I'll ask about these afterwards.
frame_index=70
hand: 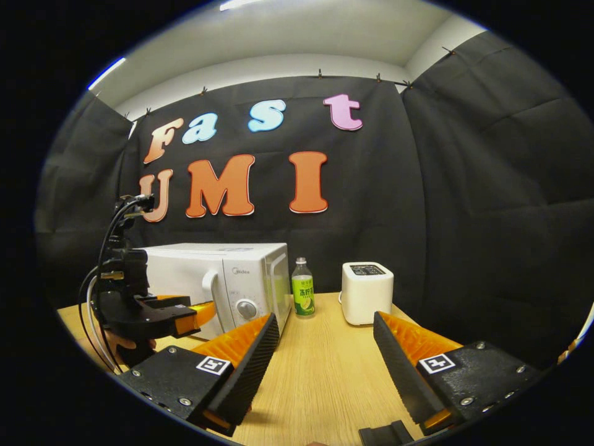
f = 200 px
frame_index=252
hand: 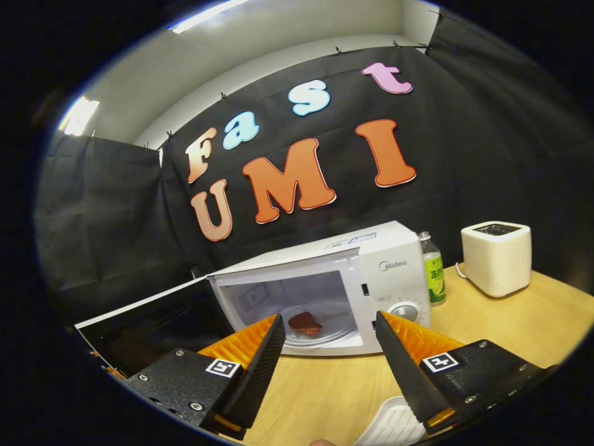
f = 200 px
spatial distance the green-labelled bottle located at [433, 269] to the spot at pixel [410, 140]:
0.52 m.
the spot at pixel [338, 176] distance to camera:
0.67 m.
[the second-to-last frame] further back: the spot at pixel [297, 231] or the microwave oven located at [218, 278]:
The spot at pixel [297, 231].
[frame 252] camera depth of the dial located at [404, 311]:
0.21 m.
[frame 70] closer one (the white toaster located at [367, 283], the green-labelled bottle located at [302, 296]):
The white toaster.
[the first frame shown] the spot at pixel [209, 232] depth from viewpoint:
0.81 m.
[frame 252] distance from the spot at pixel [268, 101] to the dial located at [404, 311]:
1.02 m.
